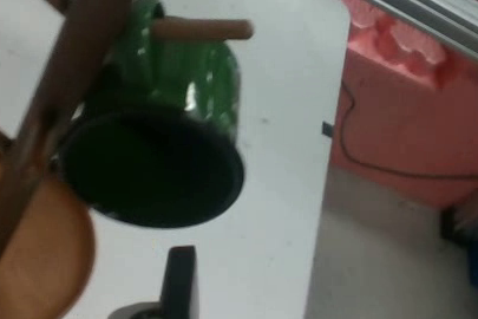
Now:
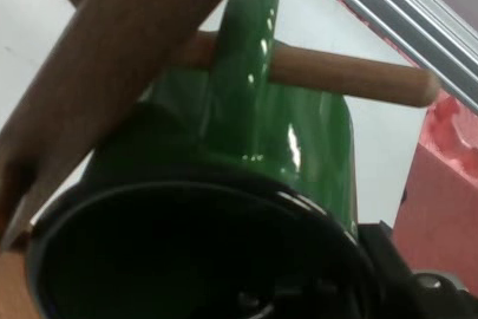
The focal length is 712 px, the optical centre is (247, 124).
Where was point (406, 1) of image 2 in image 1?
out of view
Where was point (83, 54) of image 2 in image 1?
[73, 41]
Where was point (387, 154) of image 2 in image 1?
[321, 69]
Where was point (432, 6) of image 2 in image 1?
out of view
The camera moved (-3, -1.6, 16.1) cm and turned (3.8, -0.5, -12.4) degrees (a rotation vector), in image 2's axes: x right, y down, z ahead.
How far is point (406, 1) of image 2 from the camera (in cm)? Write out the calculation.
In image 1: out of view, so can't triangulate
Depth ≈ 89.6 cm
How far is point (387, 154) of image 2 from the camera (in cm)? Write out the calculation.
In image 1: (321, 69)
Lens distortion: small
Without the rotation = (321, 69) rotated by (-3.8, 0.5, 12.4) degrees = (332, 134)
Shift in x = 332 - 387 = -55 px
Pixels from centre = 332 - 247 = 85 px
Depth = (focal length × move right - pixels from centre × move ahead) / shift = (712 × (-3) - 85 × 16.1) / (-55) = (-2136 - 1368.5) / (-55) = -3504.5 / (-55) = 63.7 cm
